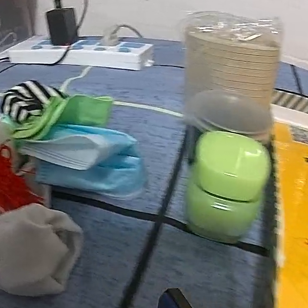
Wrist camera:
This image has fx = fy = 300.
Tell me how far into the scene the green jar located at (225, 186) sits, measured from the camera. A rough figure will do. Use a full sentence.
Relative to the camera, the green jar located at (225, 186) sits at a depth of 18 cm.
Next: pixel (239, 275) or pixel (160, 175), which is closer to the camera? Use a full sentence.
Of pixel (239, 275) and pixel (160, 175), the lower depth value goes to pixel (239, 275).
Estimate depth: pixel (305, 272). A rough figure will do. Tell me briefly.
The camera sees pixel (305, 272) at a depth of 18 cm.
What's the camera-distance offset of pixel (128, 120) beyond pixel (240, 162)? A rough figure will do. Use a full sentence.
In this image, pixel (128, 120) is behind pixel (240, 162) by roughly 14 cm.
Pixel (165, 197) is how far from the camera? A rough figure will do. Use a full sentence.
From where the picture was taken, pixel (165, 197) is about 23 cm away.
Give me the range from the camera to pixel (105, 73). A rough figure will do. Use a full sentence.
From the viewpoint of this photo, pixel (105, 73) is 43 cm away.
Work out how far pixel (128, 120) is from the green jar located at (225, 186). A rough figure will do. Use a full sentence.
The green jar located at (225, 186) lies at a distance from pixel (128, 120) of about 17 cm.
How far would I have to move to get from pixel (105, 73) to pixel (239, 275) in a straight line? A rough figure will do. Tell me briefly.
Pixel (105, 73) and pixel (239, 275) sit about 34 cm from each other.
